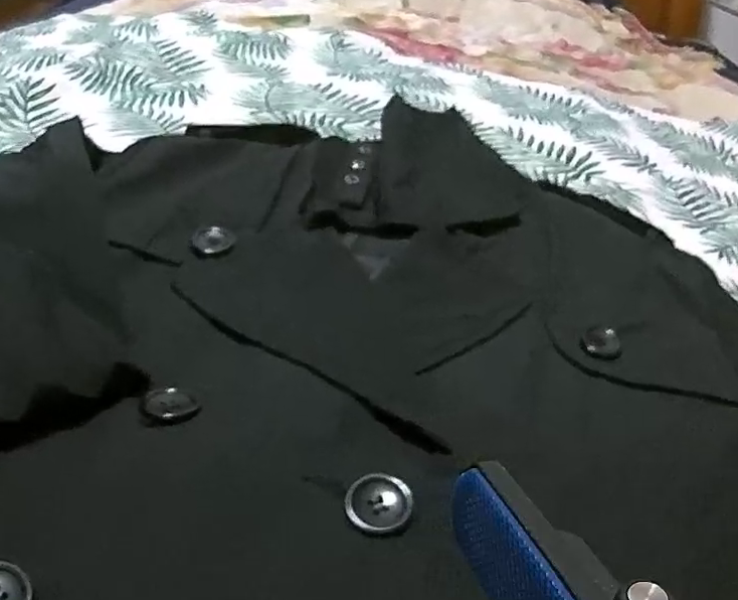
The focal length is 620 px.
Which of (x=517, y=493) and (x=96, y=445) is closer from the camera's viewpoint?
(x=517, y=493)

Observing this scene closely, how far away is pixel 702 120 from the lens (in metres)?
0.759

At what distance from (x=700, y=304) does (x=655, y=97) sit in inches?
25.83

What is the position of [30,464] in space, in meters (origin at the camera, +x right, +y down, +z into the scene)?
(-0.113, 0.059, 0.184)

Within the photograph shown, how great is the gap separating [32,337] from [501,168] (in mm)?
335

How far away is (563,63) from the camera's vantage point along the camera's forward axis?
96.1 cm

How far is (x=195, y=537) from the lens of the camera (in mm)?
179

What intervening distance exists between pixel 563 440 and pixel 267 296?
0.153m

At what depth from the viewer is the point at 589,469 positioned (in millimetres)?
231

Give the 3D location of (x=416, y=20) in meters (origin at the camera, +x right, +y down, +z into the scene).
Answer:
(0.118, -0.536, 1.125)

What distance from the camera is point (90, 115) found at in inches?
19.17

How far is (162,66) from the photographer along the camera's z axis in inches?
23.65

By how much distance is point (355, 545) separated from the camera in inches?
7.41

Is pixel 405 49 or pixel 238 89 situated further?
pixel 405 49

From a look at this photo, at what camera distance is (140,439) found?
0.681 feet

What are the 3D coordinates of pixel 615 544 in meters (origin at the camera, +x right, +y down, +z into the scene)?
(0.094, 0.085, 0.199)

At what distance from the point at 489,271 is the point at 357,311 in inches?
3.52

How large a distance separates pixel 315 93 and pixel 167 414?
1.512ft

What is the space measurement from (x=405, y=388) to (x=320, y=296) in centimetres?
7.0

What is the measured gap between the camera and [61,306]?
0.227 meters

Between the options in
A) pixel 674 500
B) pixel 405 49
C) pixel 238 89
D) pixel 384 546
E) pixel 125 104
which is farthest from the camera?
pixel 405 49

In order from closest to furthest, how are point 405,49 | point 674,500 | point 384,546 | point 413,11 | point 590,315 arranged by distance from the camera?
1. point 384,546
2. point 674,500
3. point 590,315
4. point 405,49
5. point 413,11

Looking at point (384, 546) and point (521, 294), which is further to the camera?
point (521, 294)
